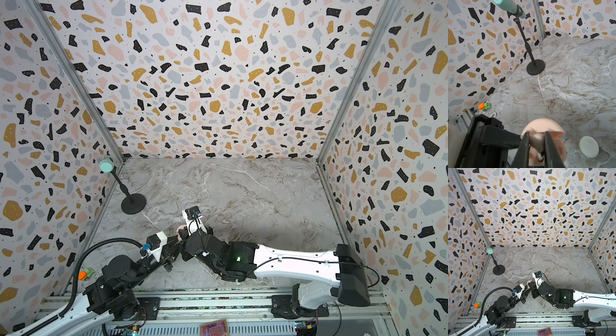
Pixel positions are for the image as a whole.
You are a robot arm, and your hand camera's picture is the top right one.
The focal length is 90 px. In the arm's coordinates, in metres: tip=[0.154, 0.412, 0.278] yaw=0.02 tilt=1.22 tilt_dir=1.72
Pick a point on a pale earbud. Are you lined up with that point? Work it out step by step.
Pale earbud: at (536, 143)
Going straight down, the gripper lands at: (566, 160)
Offset right in the picture ≈ 0.001 m
Offset up in the picture ≈ -0.006 m (measured in the arm's xy plane; from this camera angle, the point appears above the landing spot)
Picture right, in the arm's axes = (cos(yaw), sin(yaw)) = (cos(0.02), sin(0.02)) = (1.000, 0.020)
Picture up, in the arm's axes = (-sin(yaw), cos(yaw)) = (-0.020, 1.000)
Move = offset right × picture right + offset up × picture up = 0.001 × (1.000, 0.020) + (-0.006) × (-0.020, 1.000) = (0.001, -0.006) m
Goal = tip + move = (0.154, 0.412) + (0.001, -0.006) = (0.155, 0.406) m
Distance to move = √(0.001² + (-0.006)²) = 0.006 m
Lined up (within 0.02 m)? 0.006 < 0.02, so yes
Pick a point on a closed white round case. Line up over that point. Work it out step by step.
Closed white round case: at (589, 146)
Going straight down, the gripper lands at: (566, 160)
Offset right in the picture ≈ 0.072 m
Offset up in the picture ≈ 0.027 m
Picture right, in the arm's axes = (cos(yaw), sin(yaw)) = (cos(0.02), sin(0.02)) = (1.000, 0.020)
Picture up, in the arm's axes = (-sin(yaw), cos(yaw)) = (-0.020, 1.000)
Move = offset right × picture right + offset up × picture up = 0.072 × (1.000, 0.020) + 0.027 × (-0.020, 1.000) = (0.071, 0.028) m
Goal = tip + move = (0.154, 0.412) + (0.071, 0.028) = (0.225, 0.440) m
Distance to move = √(0.071² + 0.028²) = 0.076 m
Lined up before moving (within 0.02 m)? 0.076 ≥ 0.02, so no
